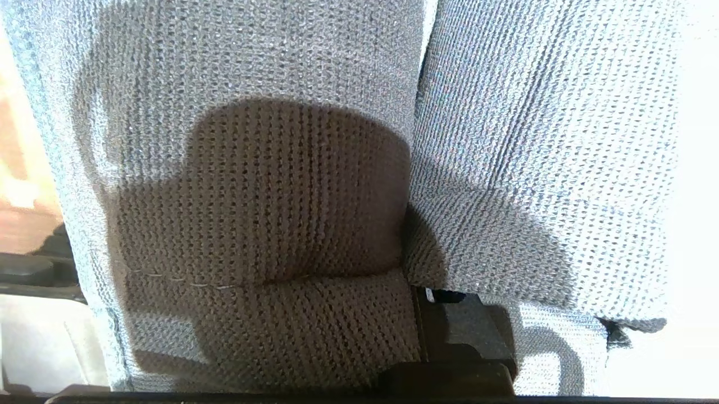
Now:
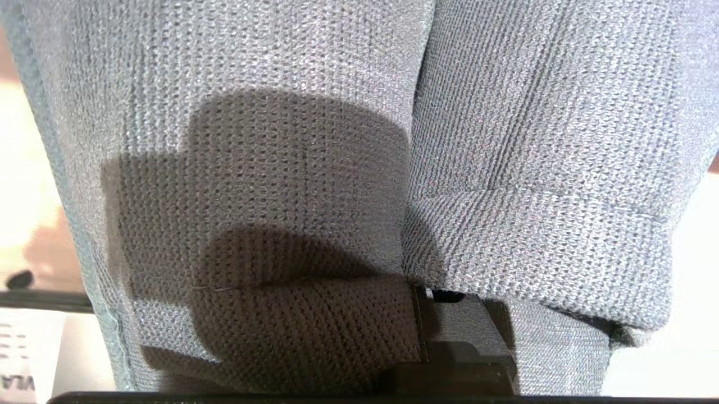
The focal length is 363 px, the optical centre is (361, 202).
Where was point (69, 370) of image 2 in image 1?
[17, 358]
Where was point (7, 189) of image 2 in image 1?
out of view
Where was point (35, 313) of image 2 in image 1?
out of view
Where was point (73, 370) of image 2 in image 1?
[22, 358]
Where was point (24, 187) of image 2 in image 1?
out of view
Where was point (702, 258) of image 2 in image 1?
out of view
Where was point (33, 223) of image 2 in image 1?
out of view
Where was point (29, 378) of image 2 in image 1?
out of view
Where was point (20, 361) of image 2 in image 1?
out of view
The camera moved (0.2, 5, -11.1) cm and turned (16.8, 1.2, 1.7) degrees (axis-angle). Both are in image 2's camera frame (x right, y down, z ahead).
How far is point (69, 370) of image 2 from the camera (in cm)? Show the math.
In image 1: (17, 358)
Lens distortion: small
Corrected for the turn = (17, 358) rotated by (-16.8, -1.2, -1.7) degrees = (-65, 527)
Parallax in y = 527 - 370 = 157 px
Pixels from centre = 527 - 202 = 325 px
Depth = (focal length * move down - pixels from centre * move ahead) / parallax = (363 * 5 - 325 * (-11.1)) / 157 = (1815 - (-3607.5)) / 157 = 5422.5 / 157 = 34.5 cm
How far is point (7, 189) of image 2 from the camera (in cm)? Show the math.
In image 1: out of view, so can't triangulate
Estimated depth ≈ 59.1 cm
